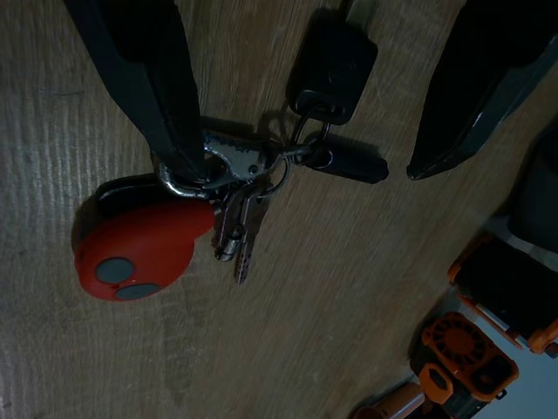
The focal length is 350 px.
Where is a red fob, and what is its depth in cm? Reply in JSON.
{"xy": [136, 252], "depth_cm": 11.5}
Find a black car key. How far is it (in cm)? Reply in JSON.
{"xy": [337, 54], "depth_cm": 11.9}
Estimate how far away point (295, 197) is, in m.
0.162
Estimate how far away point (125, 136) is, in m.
0.109
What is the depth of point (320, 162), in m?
0.146
